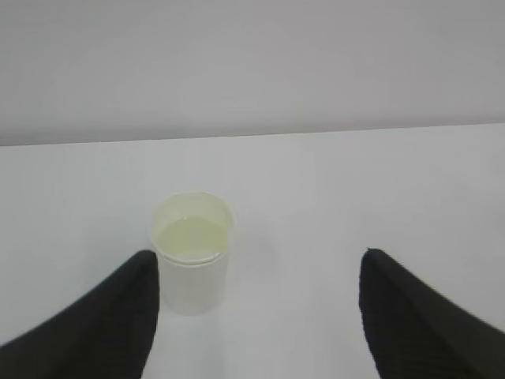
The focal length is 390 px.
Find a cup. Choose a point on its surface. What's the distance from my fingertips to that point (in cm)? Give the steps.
Where the fingertips would meet: pixel (259, 278), depth ≈ 12.0 cm
Cup: pixel (192, 224), depth ≈ 34.1 cm
Forward = object depth - fingertip depth = 34.1 - 12.0 = 22.1 cm
Right of the fingertips ≈ -5.6 cm
Down from the fingertips ≈ 1.1 cm
Total distance = √(forward² + right² + down²) = √(22.1² + (-5.6)² + 1.1²) = 22.8 cm
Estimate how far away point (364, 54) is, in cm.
52.2
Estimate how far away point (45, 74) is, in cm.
46.3
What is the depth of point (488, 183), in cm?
51.0
